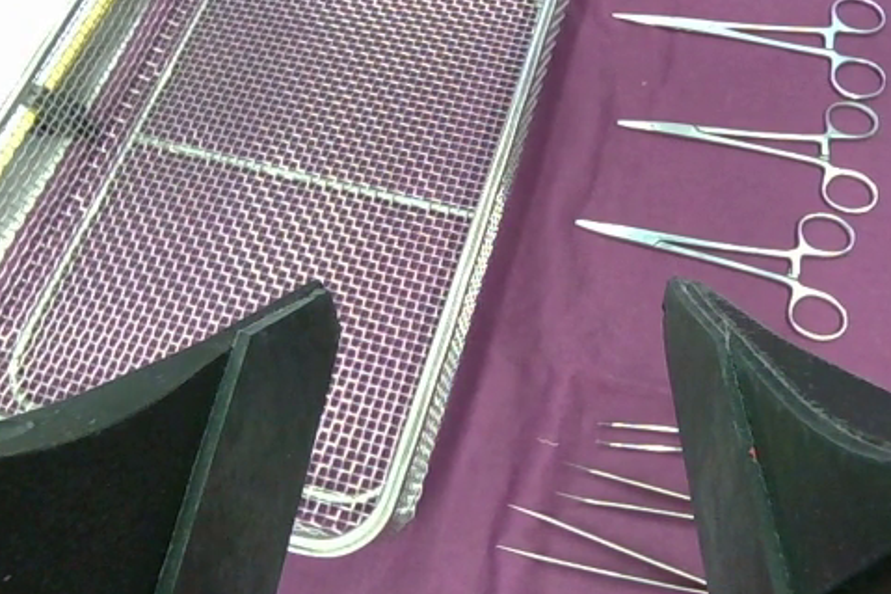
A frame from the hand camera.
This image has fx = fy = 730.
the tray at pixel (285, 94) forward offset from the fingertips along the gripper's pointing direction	240 millimeters
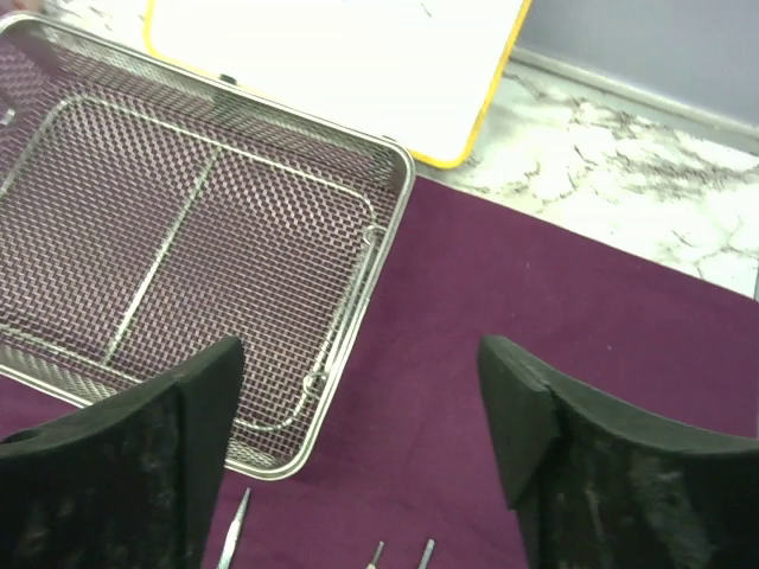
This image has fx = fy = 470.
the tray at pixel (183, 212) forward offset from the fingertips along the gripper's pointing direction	221 millimeters
